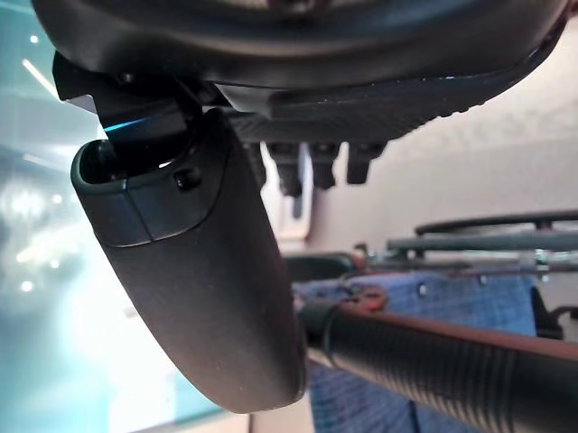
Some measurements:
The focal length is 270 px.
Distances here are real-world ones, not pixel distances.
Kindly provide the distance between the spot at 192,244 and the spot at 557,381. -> 89 mm.
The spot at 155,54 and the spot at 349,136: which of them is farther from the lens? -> The spot at 349,136.
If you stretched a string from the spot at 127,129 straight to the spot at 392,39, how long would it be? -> 51 mm.
